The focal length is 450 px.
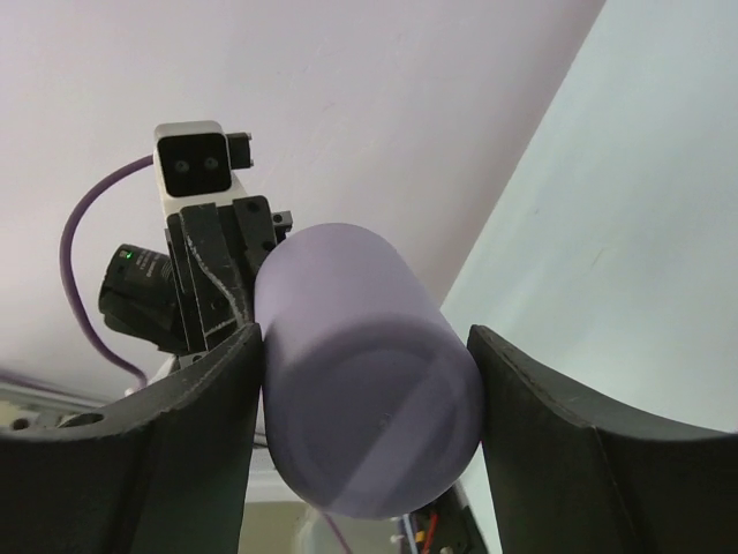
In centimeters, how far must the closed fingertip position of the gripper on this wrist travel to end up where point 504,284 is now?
48.1

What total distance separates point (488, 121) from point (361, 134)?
7.88 inches

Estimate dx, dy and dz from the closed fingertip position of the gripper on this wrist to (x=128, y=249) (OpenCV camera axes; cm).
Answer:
(-17.9, -3.9, 18.0)

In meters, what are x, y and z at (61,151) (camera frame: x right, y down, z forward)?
(-0.436, -0.178, 0.621)

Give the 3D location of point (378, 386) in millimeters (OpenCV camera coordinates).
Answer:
(1, 27, 114)

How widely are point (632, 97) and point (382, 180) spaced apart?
0.36m

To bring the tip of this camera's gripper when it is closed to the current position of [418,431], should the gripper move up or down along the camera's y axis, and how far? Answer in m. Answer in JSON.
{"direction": "down", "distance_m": 0.023}

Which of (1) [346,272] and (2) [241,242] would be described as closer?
(1) [346,272]

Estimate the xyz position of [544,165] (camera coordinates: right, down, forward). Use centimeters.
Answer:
(22.7, -15.2, 59.8)

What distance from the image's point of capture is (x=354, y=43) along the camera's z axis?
0.62 metres

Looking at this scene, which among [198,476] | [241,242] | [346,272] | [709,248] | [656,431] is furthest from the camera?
[709,248]

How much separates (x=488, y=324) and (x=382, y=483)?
1.654ft

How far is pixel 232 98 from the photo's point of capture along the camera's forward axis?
2.069ft

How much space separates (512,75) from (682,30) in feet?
0.83

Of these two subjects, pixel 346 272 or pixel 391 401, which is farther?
pixel 346 272

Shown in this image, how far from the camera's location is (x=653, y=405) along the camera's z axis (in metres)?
0.36

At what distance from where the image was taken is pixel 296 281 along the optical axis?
0.15m

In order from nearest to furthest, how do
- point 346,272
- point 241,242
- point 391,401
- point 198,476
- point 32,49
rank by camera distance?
1. point 198,476
2. point 391,401
3. point 346,272
4. point 241,242
5. point 32,49

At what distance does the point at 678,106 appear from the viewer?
1.394 feet

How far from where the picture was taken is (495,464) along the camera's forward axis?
0.365ft

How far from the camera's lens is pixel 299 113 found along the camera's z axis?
0.65 metres

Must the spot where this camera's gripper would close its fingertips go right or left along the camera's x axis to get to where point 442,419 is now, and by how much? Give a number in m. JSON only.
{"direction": "right", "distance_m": 0.019}

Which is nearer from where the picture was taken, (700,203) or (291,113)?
(700,203)

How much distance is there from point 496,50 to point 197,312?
0.60 meters

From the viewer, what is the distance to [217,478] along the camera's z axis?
9.5 cm

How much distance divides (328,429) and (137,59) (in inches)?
25.61

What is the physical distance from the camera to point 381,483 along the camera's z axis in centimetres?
12.2
